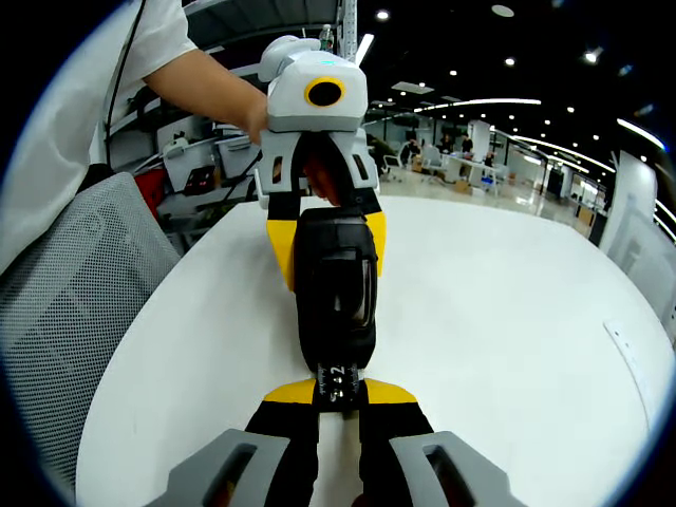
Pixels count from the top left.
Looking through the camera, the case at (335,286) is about 117 mm away.
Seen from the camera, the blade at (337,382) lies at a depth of 113 mm.
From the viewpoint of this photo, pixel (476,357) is 141 mm away.
